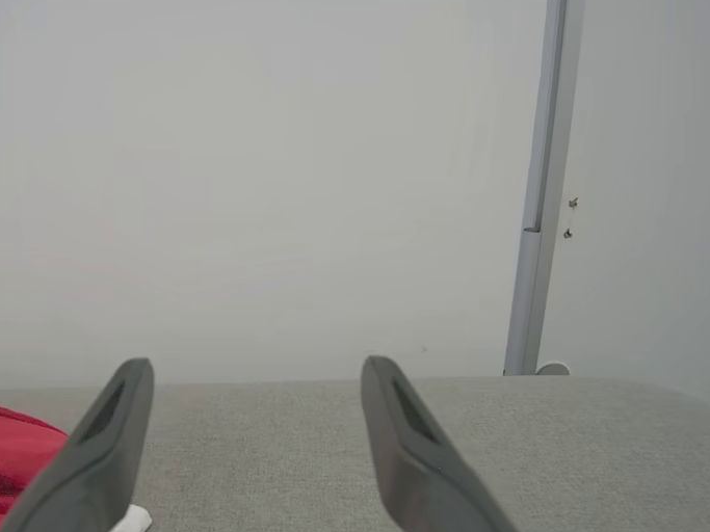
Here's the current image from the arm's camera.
For the surface at 77,160 versus the surface at 476,443, the deeper object is the surface at 77,160.
For the surface at 532,49 versus the surface at 30,94, the deeper object is the surface at 532,49.
For the surface at 331,464 versus the surface at 414,34, the deeper object is the surface at 414,34.
Seen from the camera, the surface at 472,132 lies at a depth of 612 mm.
The surface at 30,94 lies at a distance from the surface at 331,464 of about 498 mm.
